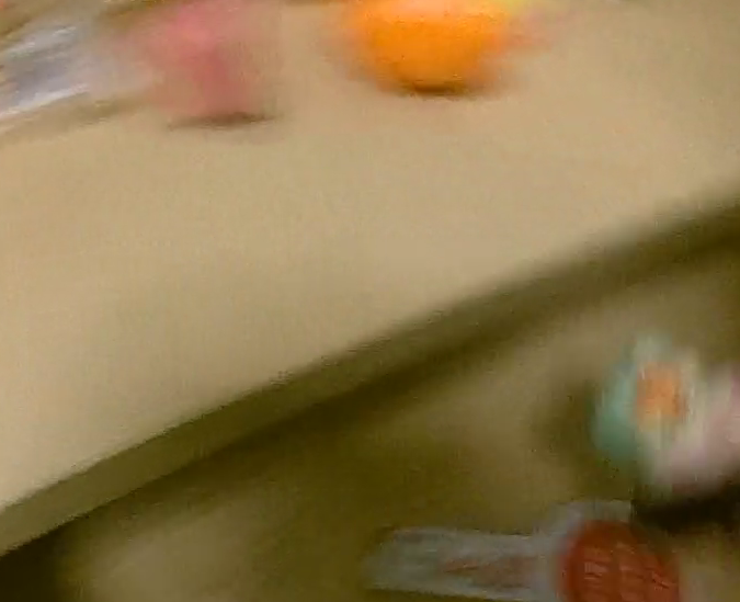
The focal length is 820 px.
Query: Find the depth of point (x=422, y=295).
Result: That's 17.3 centimetres.
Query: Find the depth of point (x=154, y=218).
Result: That's 17.6 centimetres.
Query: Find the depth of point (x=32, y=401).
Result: That's 14.3 centimetres.
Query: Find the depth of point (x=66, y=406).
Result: That's 14.3 centimetres.
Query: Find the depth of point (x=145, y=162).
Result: That's 18.8 centimetres.
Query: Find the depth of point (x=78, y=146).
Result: That's 18.9 centimetres.
